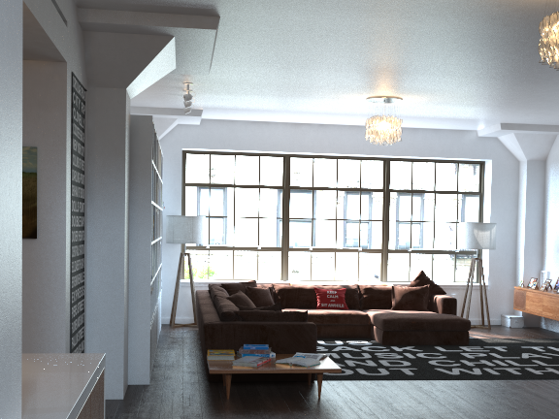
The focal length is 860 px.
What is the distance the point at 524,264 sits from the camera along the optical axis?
12906mm

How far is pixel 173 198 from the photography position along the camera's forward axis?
1263 cm

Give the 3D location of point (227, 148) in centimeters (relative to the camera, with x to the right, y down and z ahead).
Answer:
(-75, -88, 1274)

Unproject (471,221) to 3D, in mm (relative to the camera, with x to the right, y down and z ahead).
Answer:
(3030, 190, 13482)

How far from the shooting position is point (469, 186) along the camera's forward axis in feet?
44.4

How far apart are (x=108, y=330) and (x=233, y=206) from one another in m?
6.11

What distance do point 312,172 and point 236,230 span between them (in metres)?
1.46

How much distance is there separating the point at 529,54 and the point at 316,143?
5.65m

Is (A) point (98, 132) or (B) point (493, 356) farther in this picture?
(B) point (493, 356)

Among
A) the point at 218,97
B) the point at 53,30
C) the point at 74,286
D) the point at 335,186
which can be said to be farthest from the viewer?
the point at 335,186

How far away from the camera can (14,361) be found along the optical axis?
7.97 feet

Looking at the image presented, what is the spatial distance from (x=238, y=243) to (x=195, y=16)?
22.5 feet

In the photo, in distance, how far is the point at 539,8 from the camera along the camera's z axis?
594 cm

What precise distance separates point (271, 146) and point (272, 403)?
250 inches

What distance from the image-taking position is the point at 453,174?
13502 mm

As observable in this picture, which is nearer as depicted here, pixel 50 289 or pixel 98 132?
pixel 50 289

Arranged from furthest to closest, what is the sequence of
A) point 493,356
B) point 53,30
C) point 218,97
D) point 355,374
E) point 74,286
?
1. point 218,97
2. point 493,356
3. point 355,374
4. point 74,286
5. point 53,30

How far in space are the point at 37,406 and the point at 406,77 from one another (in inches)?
262

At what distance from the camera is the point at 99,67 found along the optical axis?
275 inches

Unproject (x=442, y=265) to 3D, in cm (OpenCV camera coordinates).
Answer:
(257, 88, 1346)

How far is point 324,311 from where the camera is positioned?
1124cm

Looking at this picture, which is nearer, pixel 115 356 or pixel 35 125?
pixel 35 125

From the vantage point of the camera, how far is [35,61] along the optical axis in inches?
229
